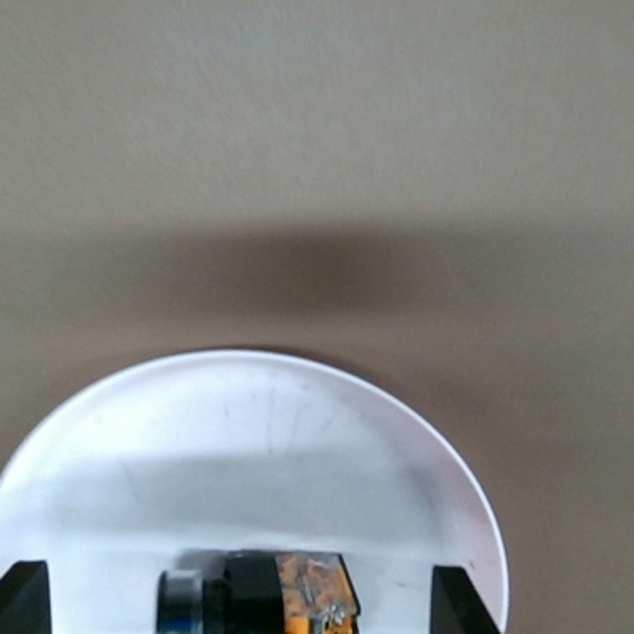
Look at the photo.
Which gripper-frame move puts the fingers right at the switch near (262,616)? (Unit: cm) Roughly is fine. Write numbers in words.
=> zero centimetres right / three centimetres down / four centimetres forward
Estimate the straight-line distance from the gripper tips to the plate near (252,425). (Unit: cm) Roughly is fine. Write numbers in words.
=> seven centimetres
